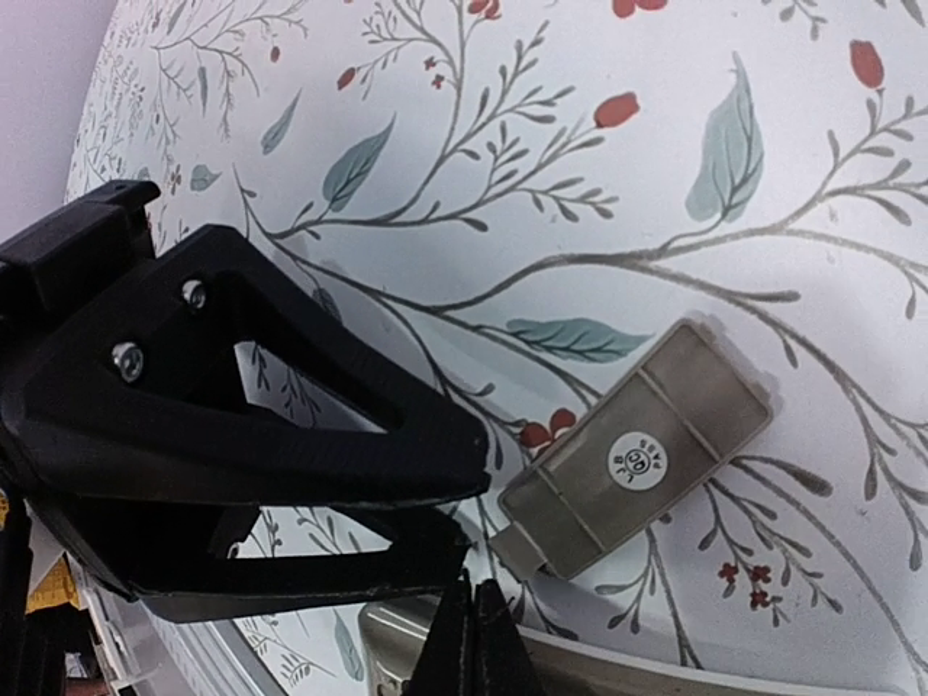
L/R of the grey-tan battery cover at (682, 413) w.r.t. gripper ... right
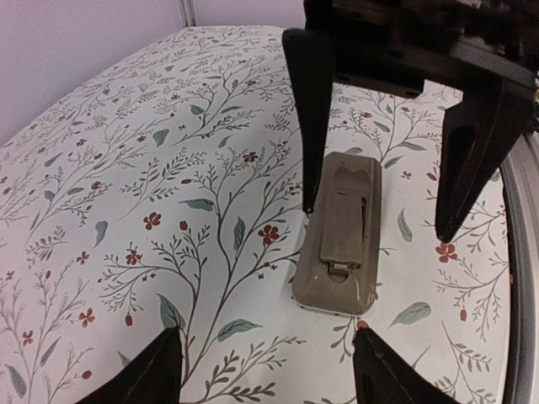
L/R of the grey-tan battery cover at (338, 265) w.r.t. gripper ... right
